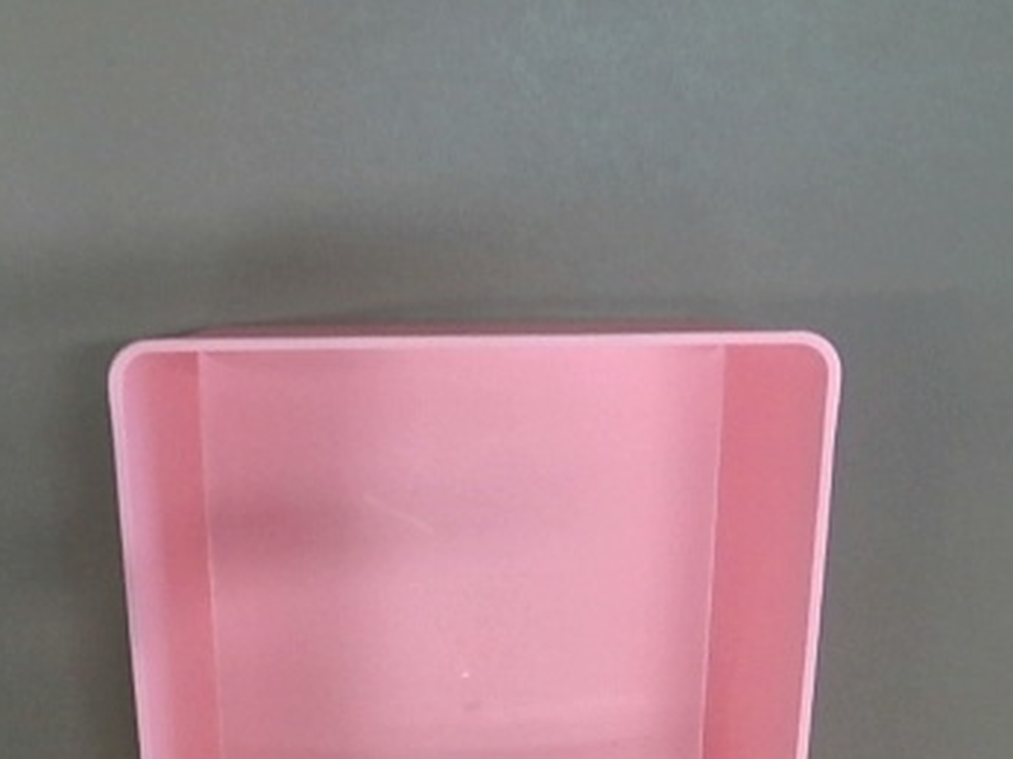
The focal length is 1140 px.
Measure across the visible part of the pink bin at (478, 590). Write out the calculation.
Real size ≈ 24.1 cm
Edges: (140, 739), (805, 724)
Size in pixels = √((805 - 140)² + (739 - 724)²) = 665 px
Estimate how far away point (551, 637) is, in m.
0.502
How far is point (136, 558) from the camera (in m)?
0.389
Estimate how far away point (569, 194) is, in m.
0.455
